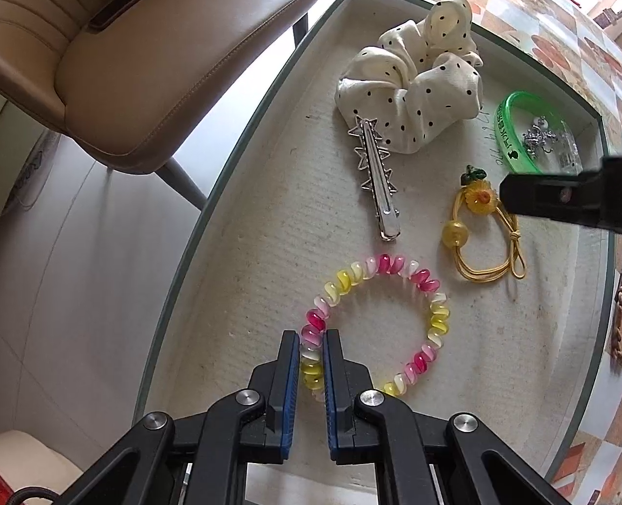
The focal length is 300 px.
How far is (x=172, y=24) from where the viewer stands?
0.32 meters

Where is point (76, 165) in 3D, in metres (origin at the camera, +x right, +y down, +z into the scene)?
(-0.803, -0.308, 0.768)

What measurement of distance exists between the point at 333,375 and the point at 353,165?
101 mm

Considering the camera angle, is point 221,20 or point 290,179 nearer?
point 290,179

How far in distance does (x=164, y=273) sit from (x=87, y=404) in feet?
1.71

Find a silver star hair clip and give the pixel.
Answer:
(374,182)

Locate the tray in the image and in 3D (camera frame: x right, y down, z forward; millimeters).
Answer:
(222, 201), at (-35, -20, 115)

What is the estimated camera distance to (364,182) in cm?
14.4

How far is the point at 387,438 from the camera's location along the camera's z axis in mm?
61

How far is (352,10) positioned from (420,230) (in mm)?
155

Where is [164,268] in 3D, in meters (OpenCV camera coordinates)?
(-0.387, 0.041, 0.726)

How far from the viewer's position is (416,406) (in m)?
0.13

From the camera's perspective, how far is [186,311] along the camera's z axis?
4.49 inches

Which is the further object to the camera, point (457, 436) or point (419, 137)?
point (419, 137)

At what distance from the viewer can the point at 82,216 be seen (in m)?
0.74

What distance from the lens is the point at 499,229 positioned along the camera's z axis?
0.466ft

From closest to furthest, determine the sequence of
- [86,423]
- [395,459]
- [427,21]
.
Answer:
1. [395,459]
2. [427,21]
3. [86,423]

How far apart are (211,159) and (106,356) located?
2.113 feet

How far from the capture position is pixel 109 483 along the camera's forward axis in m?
0.04
